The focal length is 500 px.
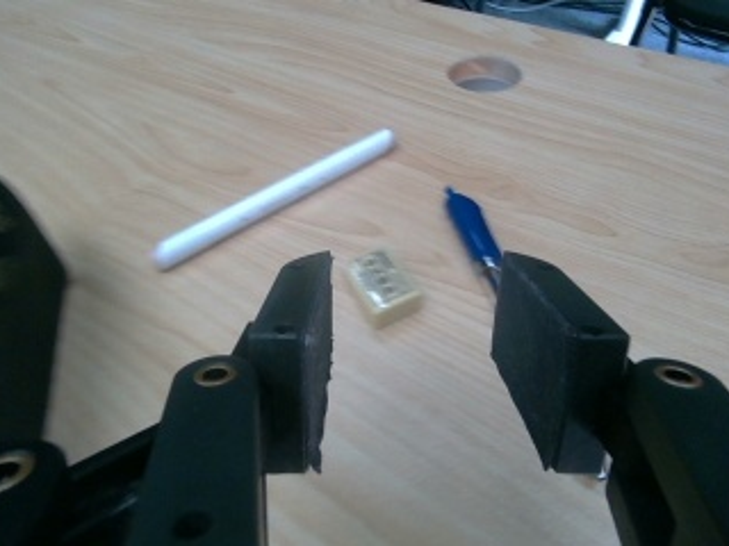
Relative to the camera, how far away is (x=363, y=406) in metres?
0.19

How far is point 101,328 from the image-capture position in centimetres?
21.8

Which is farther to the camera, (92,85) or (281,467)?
(92,85)

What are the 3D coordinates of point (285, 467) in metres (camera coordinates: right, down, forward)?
(-0.012, 0.031, 0.079)

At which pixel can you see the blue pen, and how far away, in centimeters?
[474, 228], 22.9 centimeters

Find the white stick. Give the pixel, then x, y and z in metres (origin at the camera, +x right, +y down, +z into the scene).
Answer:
(276,199), at (-0.045, -0.038, 0.254)

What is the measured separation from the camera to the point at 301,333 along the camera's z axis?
0.07 metres

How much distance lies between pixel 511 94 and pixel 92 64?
31.8 cm

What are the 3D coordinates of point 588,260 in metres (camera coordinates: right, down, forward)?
(0.102, -0.006, 0.225)

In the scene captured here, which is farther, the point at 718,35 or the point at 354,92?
the point at 718,35

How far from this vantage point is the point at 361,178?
0.896 feet

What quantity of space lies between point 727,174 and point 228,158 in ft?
0.90

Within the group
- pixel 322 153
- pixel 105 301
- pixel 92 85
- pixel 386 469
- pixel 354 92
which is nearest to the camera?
pixel 386 469

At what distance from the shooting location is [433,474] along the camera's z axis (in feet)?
0.56

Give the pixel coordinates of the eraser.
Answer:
[386,287]

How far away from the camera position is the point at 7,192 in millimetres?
194

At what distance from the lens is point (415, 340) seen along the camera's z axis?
0.20 m

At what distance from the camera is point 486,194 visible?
0.26 meters

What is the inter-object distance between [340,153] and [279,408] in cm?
21.2

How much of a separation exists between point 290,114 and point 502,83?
0.14 metres
